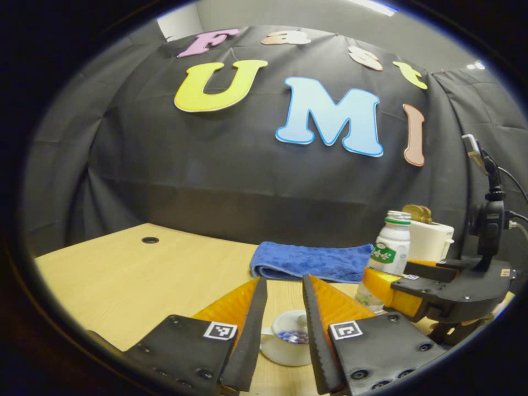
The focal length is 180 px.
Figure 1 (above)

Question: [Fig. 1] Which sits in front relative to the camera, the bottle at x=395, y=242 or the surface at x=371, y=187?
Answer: The bottle at x=395, y=242

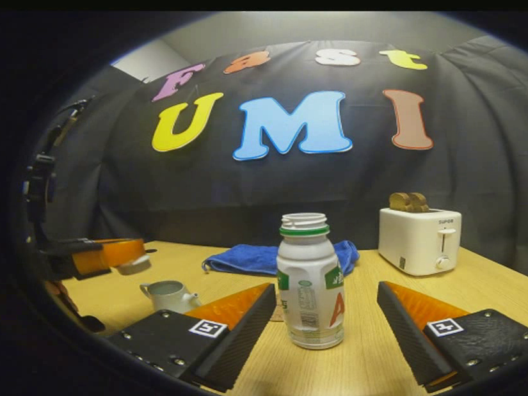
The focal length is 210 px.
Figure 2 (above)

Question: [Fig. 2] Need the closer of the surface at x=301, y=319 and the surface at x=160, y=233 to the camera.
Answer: The surface at x=301, y=319

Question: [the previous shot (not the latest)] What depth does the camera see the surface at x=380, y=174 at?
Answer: 53.5 cm

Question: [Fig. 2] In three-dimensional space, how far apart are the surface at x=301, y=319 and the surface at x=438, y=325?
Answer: 15.1 cm

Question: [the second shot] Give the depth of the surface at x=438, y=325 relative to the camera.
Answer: 4.9 cm

